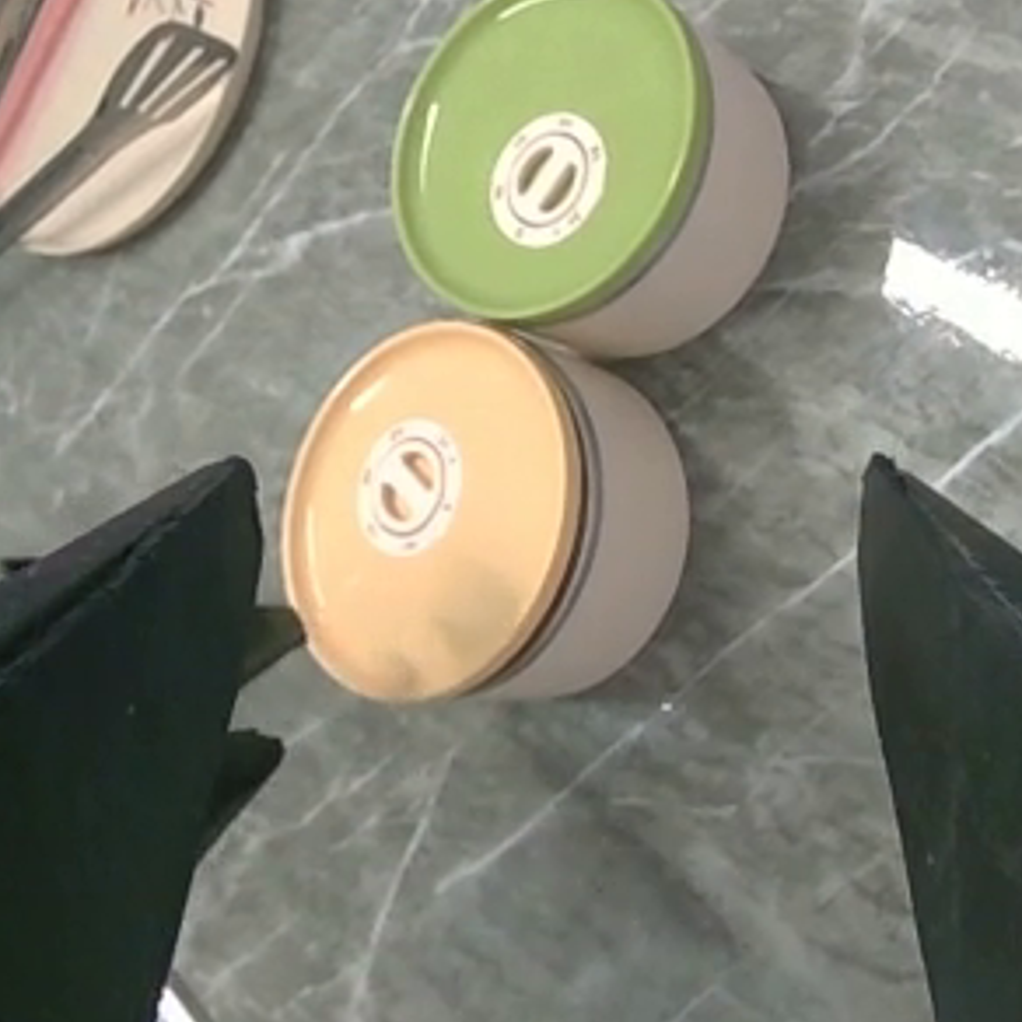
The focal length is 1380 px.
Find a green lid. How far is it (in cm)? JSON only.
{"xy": [554, 131], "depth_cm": 42.5}
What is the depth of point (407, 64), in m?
0.567
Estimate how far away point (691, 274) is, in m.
0.413
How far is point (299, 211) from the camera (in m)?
0.584
